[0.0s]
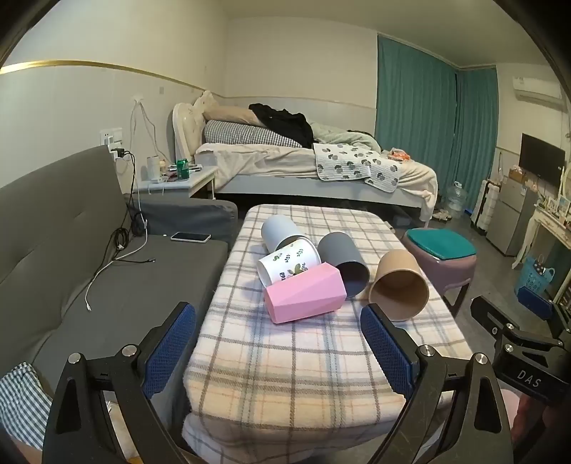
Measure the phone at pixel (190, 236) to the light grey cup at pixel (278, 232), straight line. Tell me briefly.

Looks like 59.9 centimetres.

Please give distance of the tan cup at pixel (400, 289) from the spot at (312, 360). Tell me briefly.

~19.8 centimetres

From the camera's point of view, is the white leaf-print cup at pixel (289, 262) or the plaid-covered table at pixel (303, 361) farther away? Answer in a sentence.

The white leaf-print cup is further.

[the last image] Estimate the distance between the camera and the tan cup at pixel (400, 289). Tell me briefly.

About 32.0 centimetres.

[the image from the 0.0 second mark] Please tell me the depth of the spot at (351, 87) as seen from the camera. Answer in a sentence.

The spot at (351, 87) sits about 228.3 centimetres away.

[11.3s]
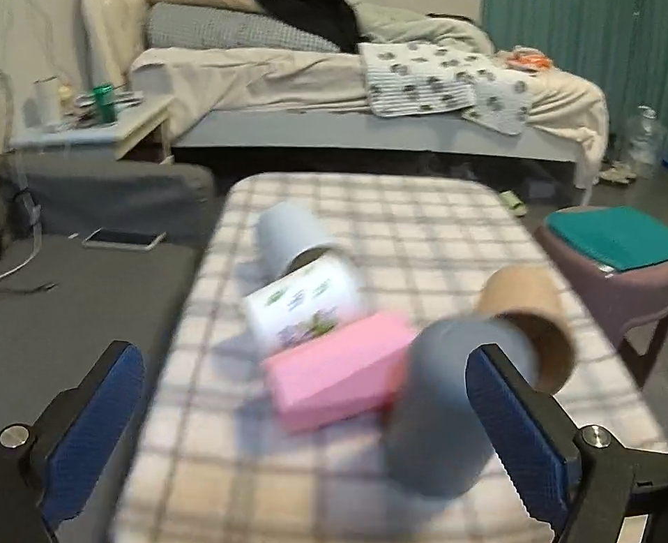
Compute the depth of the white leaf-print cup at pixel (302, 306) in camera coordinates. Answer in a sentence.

I'd say 30.5 centimetres.

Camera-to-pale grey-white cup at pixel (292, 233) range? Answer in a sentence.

That's 36.5 centimetres.

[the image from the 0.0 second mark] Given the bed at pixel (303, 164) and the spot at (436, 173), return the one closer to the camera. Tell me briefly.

The bed at pixel (303, 164).

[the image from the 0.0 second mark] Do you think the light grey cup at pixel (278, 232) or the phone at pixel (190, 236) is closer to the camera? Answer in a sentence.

The light grey cup is nearer the lens.

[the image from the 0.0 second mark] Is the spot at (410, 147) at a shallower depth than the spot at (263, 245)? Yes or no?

no

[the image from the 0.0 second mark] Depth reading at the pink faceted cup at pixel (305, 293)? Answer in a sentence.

The camera is 25.6 centimetres from the pink faceted cup at pixel (305, 293).

